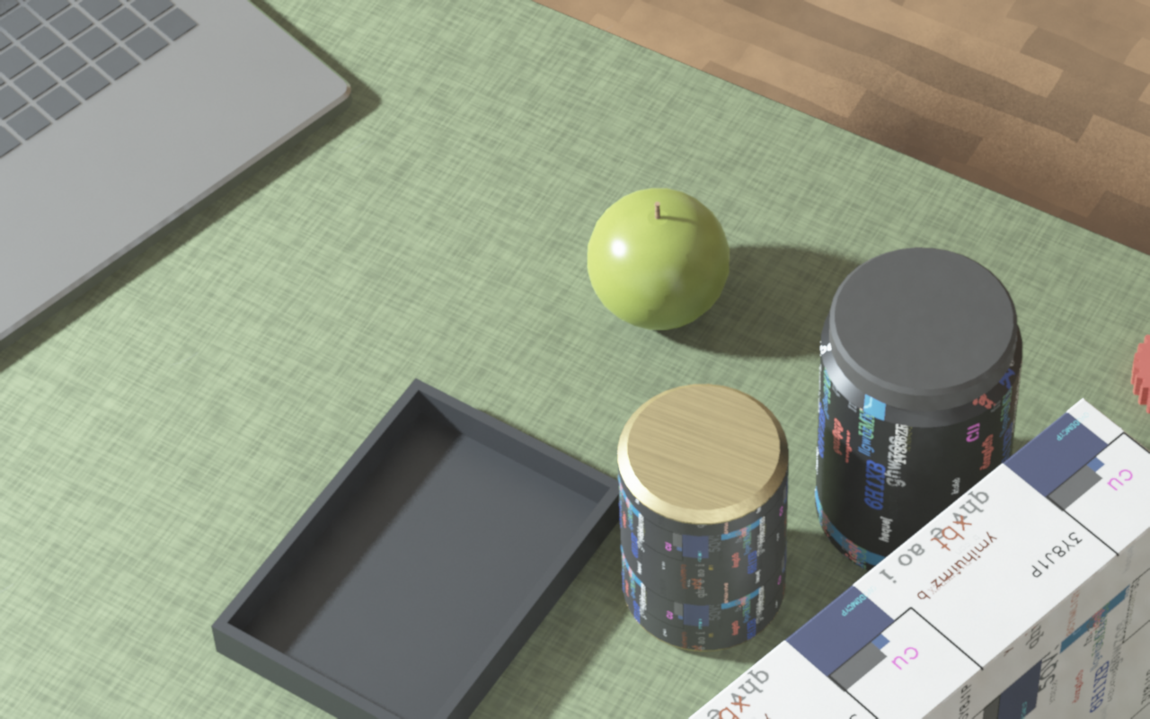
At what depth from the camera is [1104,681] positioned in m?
1.372

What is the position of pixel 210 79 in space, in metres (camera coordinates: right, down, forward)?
(-0.184, -0.141, 1.831)

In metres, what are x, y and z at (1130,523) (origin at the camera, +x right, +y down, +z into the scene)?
(0.200, 0.059, 1.307)

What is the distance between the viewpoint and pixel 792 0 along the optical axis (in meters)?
2.778

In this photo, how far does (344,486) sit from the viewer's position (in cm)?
167.2

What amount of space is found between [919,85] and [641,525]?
3.966ft

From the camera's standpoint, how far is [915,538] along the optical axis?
4.284 feet

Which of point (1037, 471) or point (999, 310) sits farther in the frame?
point (999, 310)

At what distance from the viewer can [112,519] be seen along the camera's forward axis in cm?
168.5

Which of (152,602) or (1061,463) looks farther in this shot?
(152,602)

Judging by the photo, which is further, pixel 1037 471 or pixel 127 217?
pixel 127 217

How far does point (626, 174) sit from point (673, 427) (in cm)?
26.0

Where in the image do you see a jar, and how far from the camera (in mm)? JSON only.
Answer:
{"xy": [912, 395], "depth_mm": 1538}

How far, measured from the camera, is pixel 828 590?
1.649 m

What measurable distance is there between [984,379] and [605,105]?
35.5 centimetres

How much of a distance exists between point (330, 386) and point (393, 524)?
0.290ft

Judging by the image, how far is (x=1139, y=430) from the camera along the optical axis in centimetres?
169.7

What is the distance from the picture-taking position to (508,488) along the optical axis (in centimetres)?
168.5
